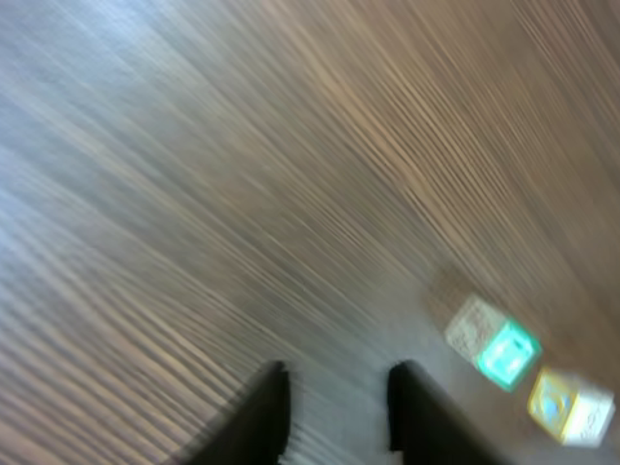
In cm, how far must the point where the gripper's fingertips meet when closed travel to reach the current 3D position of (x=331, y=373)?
13.1

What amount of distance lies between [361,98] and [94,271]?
13.8cm

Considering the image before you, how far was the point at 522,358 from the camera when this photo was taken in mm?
208

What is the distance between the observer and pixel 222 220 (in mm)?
190

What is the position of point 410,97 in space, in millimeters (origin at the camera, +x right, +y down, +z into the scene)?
(48, -64, 195)

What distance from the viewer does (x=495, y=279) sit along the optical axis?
22.8cm

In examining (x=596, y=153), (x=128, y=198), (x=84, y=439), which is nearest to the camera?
(x=128, y=198)

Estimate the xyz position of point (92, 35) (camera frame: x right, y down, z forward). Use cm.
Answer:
(-8.2, -7.4, 16.5)

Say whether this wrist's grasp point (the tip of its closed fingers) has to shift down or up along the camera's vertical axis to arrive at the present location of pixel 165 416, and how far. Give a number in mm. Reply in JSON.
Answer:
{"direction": "down", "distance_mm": 54}

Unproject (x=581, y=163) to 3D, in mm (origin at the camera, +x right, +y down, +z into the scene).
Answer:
(154, -39, 223)

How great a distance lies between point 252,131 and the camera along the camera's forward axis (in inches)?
7.26

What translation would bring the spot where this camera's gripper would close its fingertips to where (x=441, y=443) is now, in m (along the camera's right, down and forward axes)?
(0.011, -0.004, -0.038)

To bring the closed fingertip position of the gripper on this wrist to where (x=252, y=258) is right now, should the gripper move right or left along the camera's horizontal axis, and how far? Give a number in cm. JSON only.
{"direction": "left", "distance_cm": 3.3}

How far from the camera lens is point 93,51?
0.166 metres

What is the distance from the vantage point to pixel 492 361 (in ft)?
0.686

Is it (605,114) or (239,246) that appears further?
(605,114)

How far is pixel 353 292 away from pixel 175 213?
0.302 ft

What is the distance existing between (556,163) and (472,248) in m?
0.067

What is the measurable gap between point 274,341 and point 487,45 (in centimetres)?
17.9

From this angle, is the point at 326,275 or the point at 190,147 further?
the point at 326,275

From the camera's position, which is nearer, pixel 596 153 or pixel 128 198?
pixel 128 198

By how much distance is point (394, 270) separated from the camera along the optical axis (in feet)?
0.700

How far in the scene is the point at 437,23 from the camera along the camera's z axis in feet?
0.623

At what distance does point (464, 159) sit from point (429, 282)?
6.6 centimetres

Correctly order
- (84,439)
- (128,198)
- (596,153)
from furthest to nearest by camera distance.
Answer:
1. (596,153)
2. (84,439)
3. (128,198)

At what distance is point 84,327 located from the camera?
0.189 m

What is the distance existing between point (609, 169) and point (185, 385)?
0.848 feet
